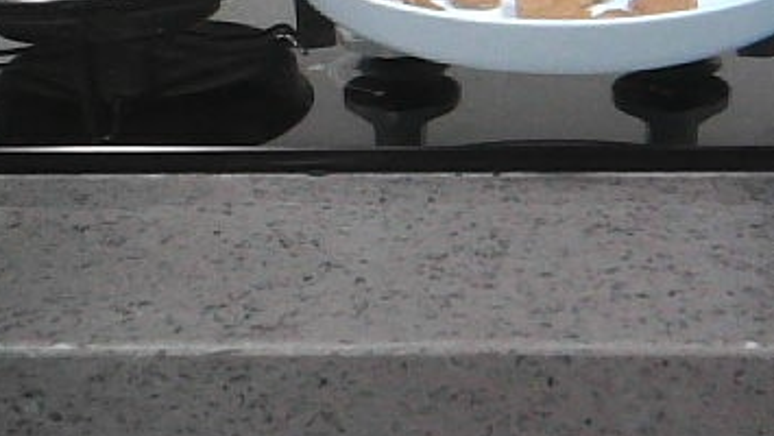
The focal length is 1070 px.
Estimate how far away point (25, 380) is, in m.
0.238
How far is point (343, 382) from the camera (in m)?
0.237
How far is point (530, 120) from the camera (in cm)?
86.3
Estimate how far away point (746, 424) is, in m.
0.239
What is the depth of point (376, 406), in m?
0.239
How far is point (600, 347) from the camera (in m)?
0.232
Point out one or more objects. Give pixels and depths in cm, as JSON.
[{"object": "black glass gas cooktop", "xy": [35, 18], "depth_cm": 45.3}]
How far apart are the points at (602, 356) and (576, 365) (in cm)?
0.6
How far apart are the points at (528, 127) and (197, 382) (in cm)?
63.9
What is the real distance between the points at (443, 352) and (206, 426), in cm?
5.8
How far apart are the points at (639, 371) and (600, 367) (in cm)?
0.9
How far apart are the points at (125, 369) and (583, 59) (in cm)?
12.7
